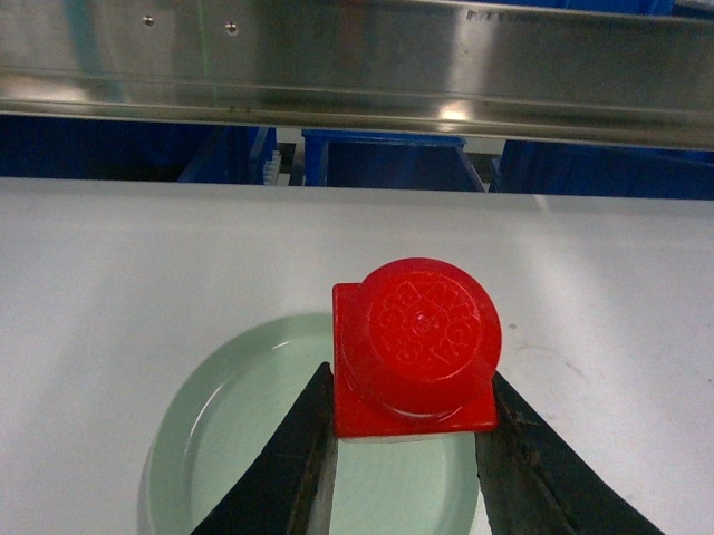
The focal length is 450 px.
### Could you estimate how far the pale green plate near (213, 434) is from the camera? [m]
Estimated at 0.259 m.

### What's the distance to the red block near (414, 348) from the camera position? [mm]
Estimated at 74 mm.

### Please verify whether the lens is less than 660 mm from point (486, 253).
yep

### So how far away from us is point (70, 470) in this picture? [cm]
Close to 24.4 cm.

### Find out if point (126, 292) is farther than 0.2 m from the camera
yep

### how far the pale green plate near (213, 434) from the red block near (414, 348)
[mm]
~224 mm

